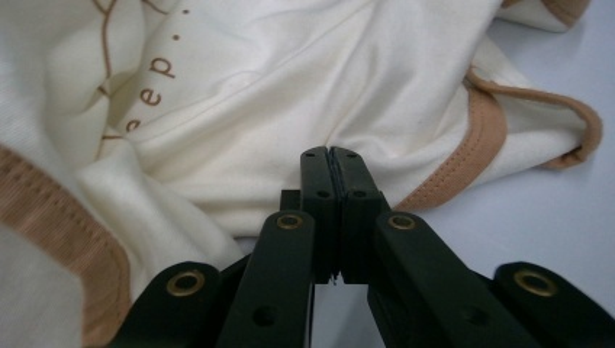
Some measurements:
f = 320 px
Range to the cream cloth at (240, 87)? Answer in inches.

I'd estimate 4.8in.

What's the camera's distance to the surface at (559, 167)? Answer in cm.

Maybe 11.6cm.

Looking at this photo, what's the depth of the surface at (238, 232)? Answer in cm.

That's 10.6cm.

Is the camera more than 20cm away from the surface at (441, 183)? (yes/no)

no

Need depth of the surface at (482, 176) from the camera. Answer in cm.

Roughly 11.0cm from the viewpoint.

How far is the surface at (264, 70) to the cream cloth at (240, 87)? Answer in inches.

Roughly 0.5in.

